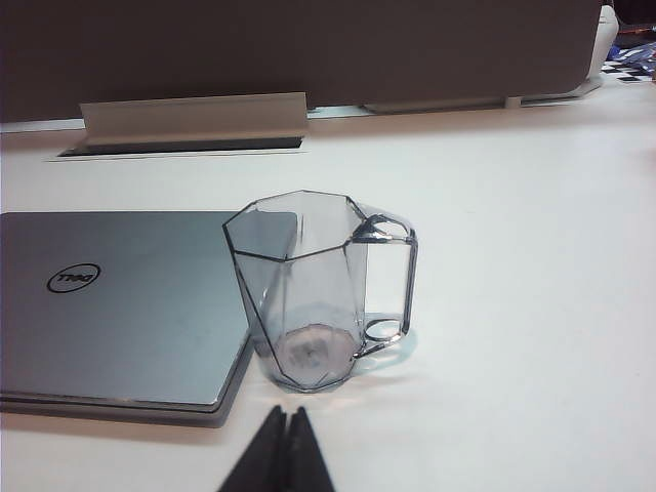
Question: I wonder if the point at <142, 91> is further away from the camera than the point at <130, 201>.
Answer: Yes.

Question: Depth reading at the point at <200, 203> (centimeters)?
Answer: 53.1 centimetres.

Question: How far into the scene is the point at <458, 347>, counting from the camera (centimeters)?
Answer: 30.9 centimetres.

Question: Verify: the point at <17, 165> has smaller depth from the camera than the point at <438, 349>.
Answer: No.

